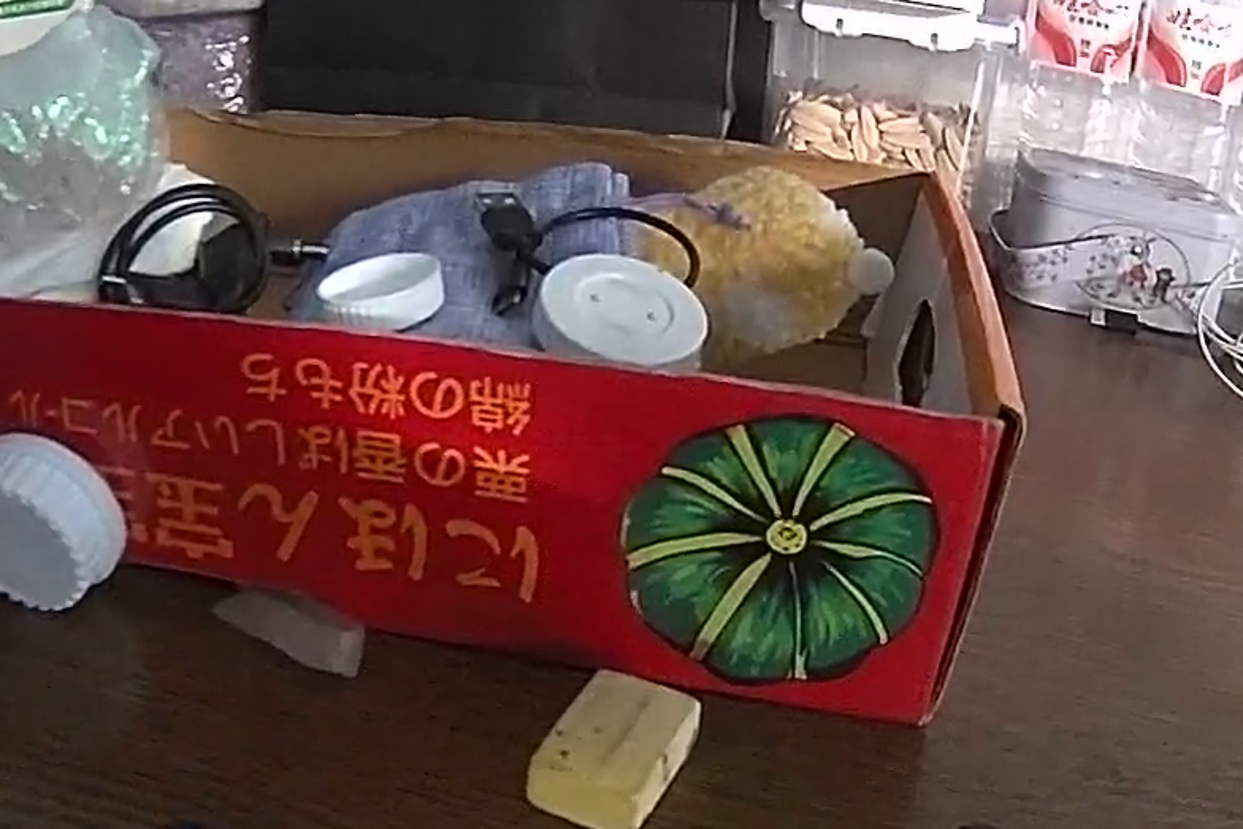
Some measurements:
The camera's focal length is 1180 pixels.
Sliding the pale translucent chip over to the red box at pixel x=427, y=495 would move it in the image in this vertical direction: up.
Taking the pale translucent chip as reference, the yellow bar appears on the right side in the photo.
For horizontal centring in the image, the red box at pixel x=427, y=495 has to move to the right.
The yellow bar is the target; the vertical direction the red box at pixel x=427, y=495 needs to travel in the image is down.
